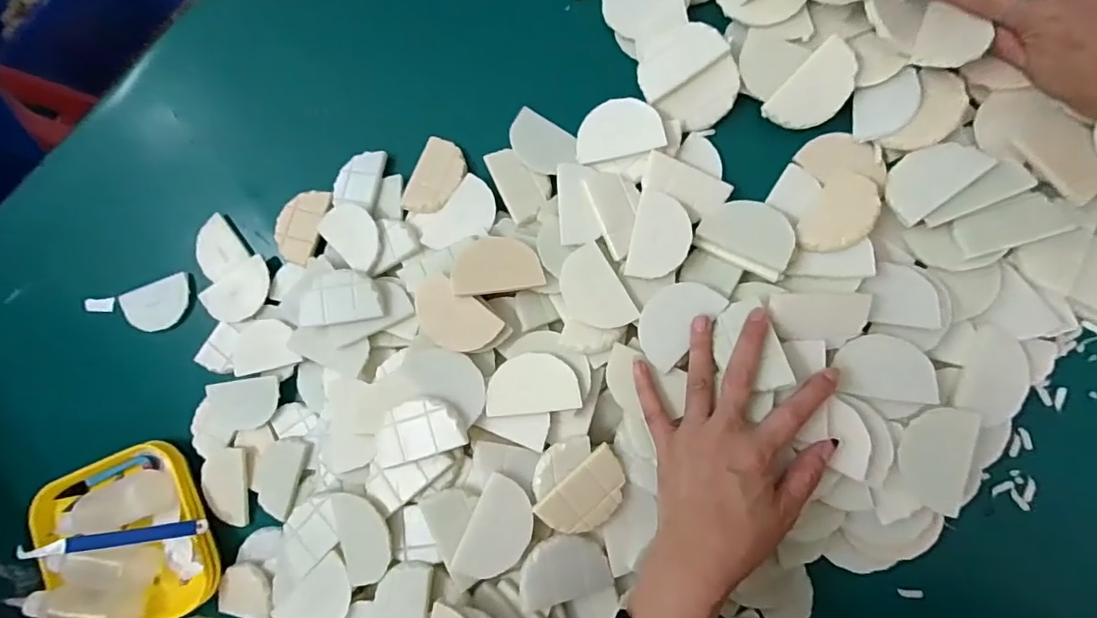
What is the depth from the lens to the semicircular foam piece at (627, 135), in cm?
43.3
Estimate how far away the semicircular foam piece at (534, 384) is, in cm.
40.4
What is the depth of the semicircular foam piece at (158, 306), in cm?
51.3
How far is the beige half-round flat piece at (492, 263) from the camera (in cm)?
42.0
